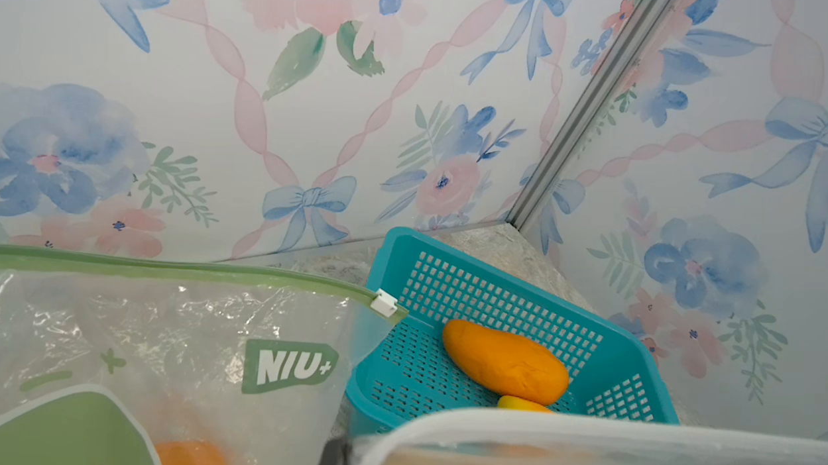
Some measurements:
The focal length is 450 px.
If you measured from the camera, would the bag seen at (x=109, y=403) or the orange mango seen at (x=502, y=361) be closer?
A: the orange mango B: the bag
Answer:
B
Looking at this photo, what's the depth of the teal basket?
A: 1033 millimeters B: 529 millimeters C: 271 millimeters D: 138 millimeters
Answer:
B
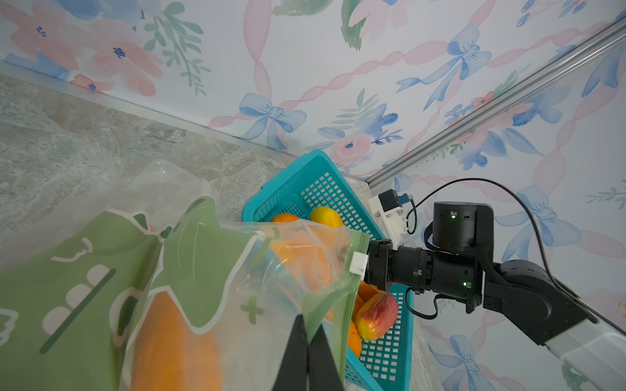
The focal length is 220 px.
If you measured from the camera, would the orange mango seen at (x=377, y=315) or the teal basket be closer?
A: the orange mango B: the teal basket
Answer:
A
